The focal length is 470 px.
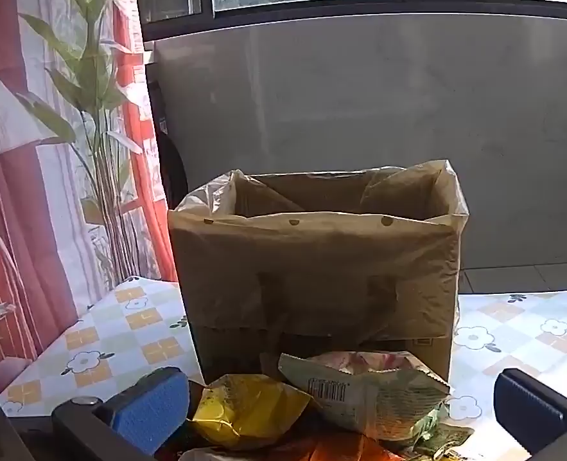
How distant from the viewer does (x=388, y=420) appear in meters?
0.384

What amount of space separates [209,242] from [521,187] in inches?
59.64

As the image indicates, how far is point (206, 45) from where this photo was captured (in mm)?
1639

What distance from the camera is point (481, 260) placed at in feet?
5.850

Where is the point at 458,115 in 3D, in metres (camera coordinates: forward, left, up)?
(1.588, -0.609, 0.414)

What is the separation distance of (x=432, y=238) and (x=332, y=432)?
0.198 metres

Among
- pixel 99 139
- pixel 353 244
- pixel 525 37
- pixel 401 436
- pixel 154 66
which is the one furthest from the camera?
pixel 154 66

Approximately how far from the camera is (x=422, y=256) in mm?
425

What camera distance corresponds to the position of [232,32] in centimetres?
161.0

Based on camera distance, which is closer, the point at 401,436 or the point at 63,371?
the point at 401,436

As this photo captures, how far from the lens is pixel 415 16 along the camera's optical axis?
58.67 inches

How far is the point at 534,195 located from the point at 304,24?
3.473ft

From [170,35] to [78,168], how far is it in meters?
1.083

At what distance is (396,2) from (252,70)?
581 mm

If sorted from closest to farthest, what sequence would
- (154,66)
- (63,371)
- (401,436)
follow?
(401,436)
(63,371)
(154,66)

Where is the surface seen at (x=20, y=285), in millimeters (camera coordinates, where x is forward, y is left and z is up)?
(687, 427, -82)

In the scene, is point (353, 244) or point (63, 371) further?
point (63, 371)

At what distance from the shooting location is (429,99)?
5.199ft

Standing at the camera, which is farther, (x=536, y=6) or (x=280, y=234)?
(x=536, y=6)

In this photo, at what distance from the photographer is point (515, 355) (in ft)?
1.795

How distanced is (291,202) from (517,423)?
550mm

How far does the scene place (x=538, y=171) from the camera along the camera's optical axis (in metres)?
1.606

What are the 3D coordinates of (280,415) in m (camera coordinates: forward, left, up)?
(0.388, 0.005, -0.157)
